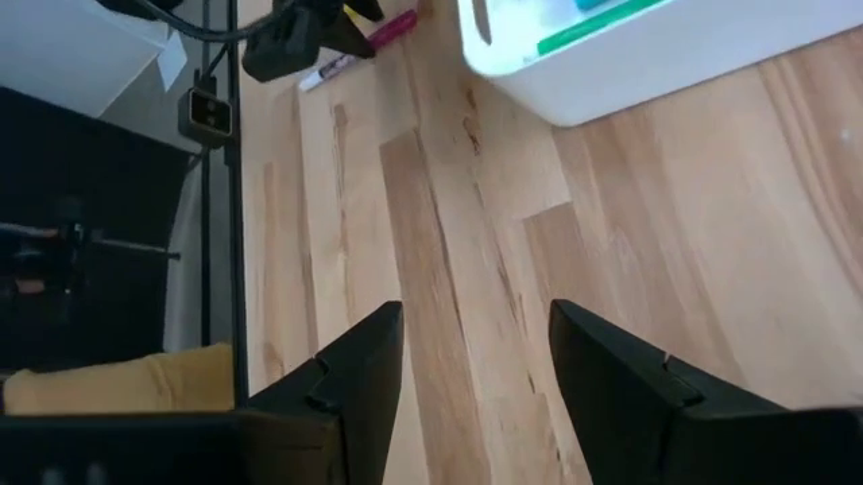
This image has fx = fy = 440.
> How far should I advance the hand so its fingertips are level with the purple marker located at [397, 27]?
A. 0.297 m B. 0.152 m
A. 0.297 m
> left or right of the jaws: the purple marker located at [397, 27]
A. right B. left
B. left
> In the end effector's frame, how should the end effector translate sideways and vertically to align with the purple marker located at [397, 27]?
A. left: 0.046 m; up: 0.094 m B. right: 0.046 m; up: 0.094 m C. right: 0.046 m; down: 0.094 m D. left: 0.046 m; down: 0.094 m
A. left: 0.046 m; up: 0.094 m
